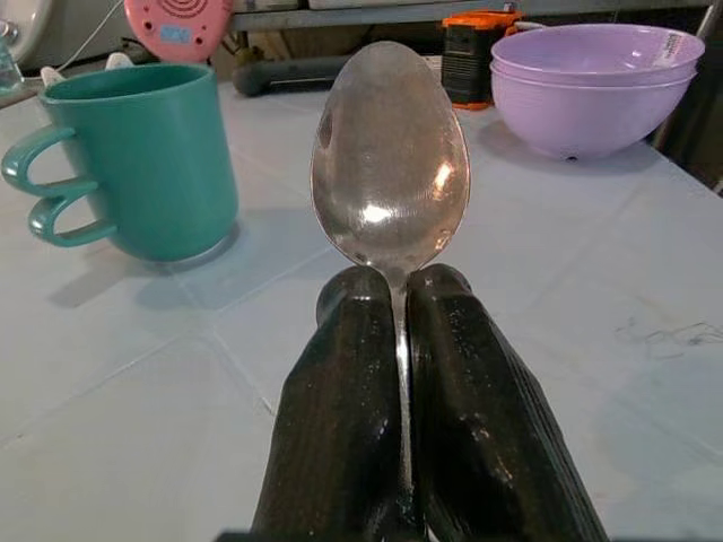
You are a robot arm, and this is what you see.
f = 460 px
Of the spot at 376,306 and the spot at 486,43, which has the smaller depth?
The spot at 376,306 is nearer.
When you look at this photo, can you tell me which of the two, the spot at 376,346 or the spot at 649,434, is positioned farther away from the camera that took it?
The spot at 649,434 is the farther one.
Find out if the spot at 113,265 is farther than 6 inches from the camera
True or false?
True
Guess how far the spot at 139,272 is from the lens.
It's 9.7 inches away.
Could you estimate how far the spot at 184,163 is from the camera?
It's roughly 8.8 inches from the lens.
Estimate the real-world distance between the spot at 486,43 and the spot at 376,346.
Around 17.7 inches.
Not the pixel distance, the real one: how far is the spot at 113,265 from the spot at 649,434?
Around 10.3 inches, point to point.
